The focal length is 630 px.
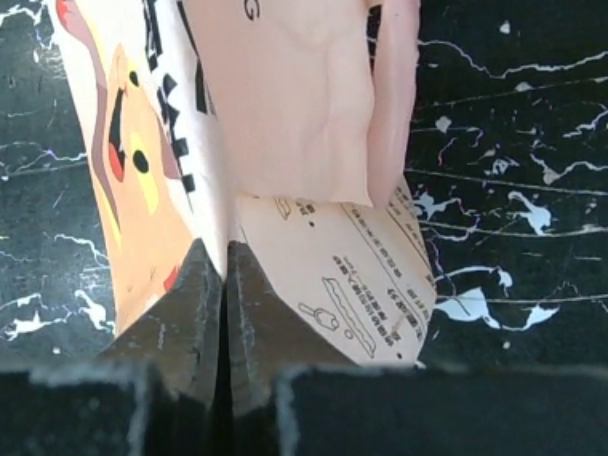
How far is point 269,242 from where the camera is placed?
0.556ft

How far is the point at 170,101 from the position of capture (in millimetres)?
118

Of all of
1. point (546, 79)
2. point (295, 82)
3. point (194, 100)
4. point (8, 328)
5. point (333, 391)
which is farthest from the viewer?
point (8, 328)

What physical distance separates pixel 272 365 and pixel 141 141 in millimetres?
115

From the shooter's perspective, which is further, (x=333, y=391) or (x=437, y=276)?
(x=437, y=276)

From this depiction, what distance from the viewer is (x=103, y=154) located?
220 millimetres

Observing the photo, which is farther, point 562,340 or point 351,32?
point 562,340

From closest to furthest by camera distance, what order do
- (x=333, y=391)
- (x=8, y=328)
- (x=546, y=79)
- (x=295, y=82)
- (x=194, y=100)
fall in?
(x=333, y=391) < (x=194, y=100) < (x=295, y=82) < (x=546, y=79) < (x=8, y=328)

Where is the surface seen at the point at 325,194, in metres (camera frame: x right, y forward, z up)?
(0.006, 0.191, 0.010)

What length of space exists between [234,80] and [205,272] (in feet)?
0.222

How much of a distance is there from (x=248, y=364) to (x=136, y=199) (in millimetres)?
127

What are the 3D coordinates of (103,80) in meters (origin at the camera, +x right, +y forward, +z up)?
(-0.070, 0.208, 0.051)

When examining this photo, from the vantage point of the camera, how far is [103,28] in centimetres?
19.7

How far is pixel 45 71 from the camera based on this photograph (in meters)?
0.306

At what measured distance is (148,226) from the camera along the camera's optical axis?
192 millimetres

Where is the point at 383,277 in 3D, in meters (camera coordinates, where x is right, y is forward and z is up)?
(0.024, 0.200, -0.015)

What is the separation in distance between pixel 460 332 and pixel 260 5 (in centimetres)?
17.7

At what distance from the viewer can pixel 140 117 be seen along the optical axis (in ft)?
0.583

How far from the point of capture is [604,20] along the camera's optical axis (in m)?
0.272

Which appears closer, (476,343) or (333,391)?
(333,391)

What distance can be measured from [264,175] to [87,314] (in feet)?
0.583

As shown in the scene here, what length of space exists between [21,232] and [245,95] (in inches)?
7.77

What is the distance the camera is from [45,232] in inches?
12.23
